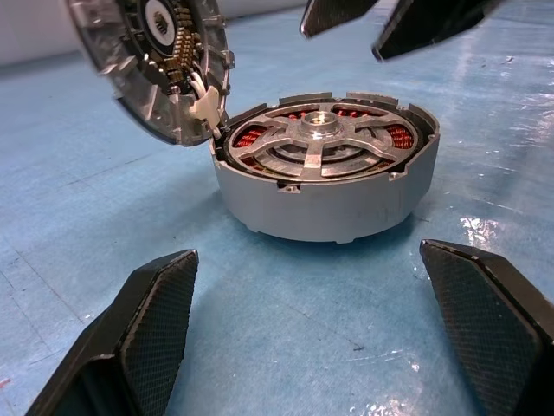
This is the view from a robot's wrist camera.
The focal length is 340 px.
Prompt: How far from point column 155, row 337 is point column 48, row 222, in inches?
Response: 5.1 in

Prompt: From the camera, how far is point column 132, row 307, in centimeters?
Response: 7.0 cm

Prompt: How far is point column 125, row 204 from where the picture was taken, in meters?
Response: 0.173 m

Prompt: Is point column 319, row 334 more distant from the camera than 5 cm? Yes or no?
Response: Yes

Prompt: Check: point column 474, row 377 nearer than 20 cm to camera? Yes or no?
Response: Yes

